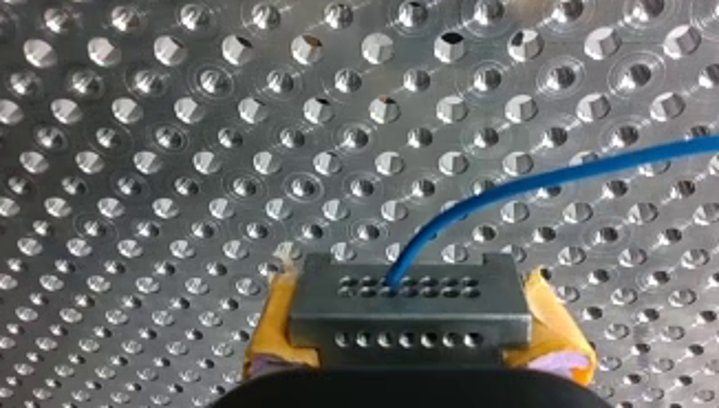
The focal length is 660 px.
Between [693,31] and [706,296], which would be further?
[706,296]

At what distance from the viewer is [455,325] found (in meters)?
0.109

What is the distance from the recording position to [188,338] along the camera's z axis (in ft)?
0.937

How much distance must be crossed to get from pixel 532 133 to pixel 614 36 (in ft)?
0.118

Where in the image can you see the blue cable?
[634, 155]

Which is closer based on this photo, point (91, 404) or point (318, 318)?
point (318, 318)

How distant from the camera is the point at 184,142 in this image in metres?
0.214

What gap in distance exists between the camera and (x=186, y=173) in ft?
0.732

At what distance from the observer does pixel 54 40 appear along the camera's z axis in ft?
0.646

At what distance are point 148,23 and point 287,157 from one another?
5.6 cm

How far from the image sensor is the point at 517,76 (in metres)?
0.182

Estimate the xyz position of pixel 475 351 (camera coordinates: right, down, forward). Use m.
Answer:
(0.020, 0.025, 0.111)

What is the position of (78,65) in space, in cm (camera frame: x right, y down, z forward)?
(-8.2, -4.1, 20.1)

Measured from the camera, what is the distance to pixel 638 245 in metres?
0.216

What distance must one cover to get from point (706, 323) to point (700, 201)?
6.0 cm

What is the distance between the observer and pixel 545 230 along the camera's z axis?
8.69 inches

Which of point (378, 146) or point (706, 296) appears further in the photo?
point (706, 296)

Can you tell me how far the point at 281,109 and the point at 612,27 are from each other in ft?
0.314

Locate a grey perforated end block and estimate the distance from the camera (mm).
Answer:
(409,329), 110 mm
